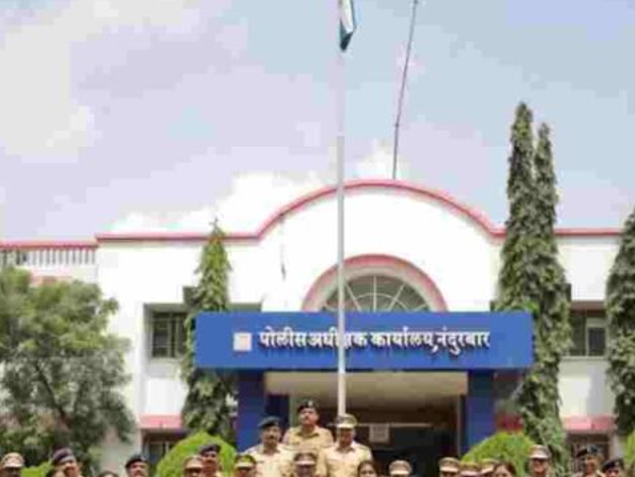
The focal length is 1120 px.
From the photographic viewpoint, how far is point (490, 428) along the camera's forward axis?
19785mm

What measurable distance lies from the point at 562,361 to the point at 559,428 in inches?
69.1

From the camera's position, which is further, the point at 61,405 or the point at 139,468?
the point at 61,405

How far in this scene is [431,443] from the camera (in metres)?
25.1

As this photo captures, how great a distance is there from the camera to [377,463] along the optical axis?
25071 millimetres

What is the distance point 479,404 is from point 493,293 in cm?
408

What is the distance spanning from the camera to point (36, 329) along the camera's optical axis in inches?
869

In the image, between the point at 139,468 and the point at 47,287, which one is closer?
the point at 139,468

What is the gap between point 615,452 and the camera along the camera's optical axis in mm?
23024

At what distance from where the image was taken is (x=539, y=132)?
2349 centimetres

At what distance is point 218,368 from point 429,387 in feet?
16.2

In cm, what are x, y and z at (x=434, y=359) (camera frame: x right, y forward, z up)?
(203, 1933, -209)

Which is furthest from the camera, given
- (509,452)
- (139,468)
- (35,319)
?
(35,319)

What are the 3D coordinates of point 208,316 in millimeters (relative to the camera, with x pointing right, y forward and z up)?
(-1878, 19278, -1344)

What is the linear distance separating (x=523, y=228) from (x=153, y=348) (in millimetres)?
8261

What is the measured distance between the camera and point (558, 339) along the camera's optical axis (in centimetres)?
2251

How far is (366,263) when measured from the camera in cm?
2360

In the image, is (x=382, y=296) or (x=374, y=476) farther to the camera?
(x=382, y=296)

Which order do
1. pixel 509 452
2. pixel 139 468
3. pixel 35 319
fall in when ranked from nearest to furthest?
pixel 139 468 < pixel 509 452 < pixel 35 319

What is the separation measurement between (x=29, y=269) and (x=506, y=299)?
403 inches

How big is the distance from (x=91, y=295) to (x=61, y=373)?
5.60 feet

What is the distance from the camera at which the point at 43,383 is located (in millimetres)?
22514

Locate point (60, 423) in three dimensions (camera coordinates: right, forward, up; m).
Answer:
(-5.24, 22.78, -3.76)
